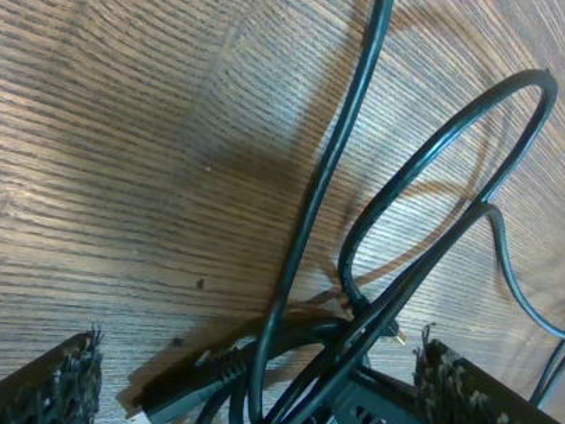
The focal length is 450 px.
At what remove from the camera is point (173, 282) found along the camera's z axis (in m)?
0.15

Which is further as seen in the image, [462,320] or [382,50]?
[462,320]

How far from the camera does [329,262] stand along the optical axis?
0.19 meters

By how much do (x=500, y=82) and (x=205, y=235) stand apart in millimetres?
137

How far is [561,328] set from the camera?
45.7cm

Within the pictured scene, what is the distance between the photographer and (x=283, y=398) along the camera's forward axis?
184mm

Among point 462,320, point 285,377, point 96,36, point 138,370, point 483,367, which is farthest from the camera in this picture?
point 483,367

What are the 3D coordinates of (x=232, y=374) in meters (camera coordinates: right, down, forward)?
(-0.019, 0.061, 0.171)

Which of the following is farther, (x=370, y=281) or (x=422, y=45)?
(x=370, y=281)

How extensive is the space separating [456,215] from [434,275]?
0.04 meters

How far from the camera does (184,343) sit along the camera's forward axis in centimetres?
16.2

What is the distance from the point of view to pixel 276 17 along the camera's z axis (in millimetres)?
128

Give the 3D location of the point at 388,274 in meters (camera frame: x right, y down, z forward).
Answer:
(0.051, 0.030, 0.223)

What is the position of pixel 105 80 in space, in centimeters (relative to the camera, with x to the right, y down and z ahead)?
(-4.3, -3.2, 10.8)

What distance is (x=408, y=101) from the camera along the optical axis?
177 millimetres

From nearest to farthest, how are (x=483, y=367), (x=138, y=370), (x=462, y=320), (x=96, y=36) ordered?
(x=96, y=36) < (x=138, y=370) < (x=462, y=320) < (x=483, y=367)

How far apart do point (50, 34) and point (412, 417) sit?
177mm

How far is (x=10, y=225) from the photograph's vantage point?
0.357 feet

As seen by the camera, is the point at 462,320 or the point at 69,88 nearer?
the point at 69,88

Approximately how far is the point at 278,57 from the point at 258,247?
66 millimetres

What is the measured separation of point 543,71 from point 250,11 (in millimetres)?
166

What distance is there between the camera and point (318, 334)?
19.7 cm

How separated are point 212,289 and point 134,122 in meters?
0.07
